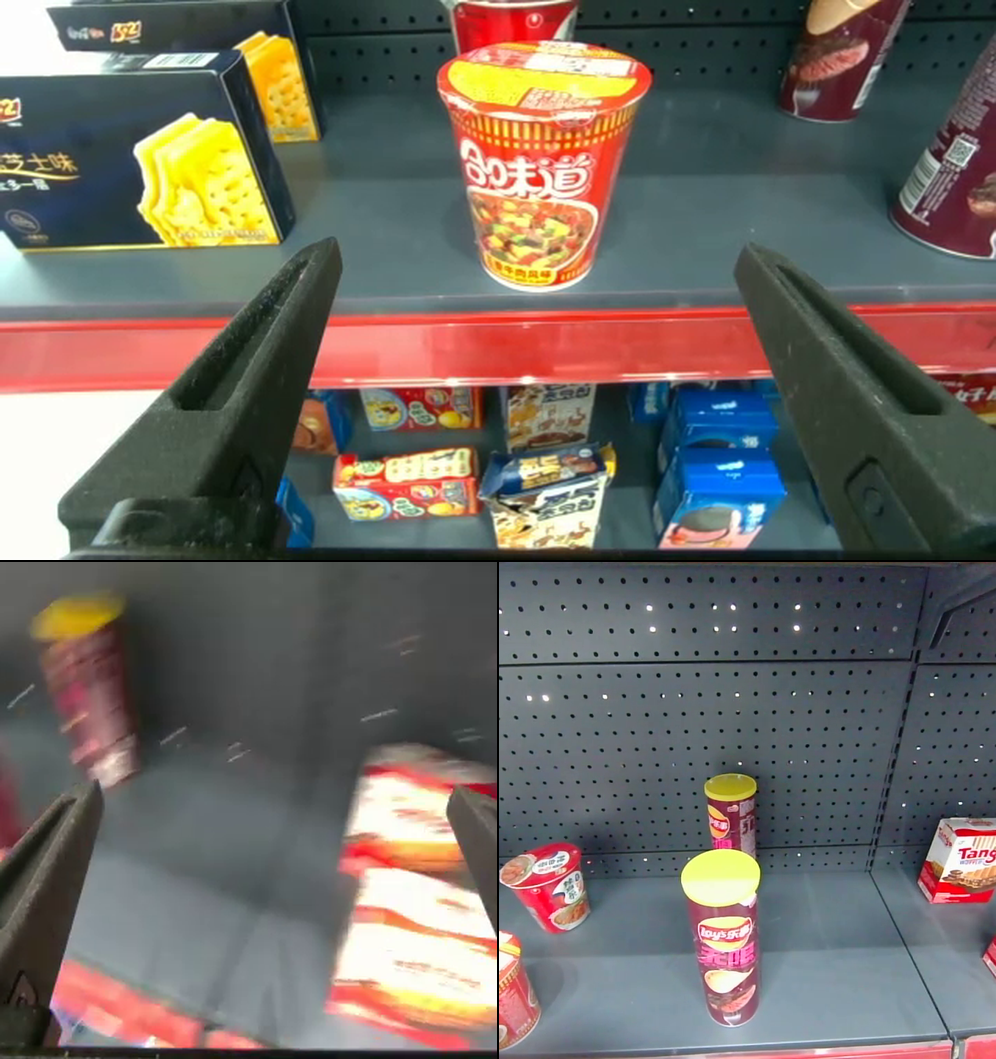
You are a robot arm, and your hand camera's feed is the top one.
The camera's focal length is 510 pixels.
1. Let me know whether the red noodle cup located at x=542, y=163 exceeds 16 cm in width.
No
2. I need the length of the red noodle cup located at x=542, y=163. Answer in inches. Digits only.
4.3
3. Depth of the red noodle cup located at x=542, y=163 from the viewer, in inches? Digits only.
7.9
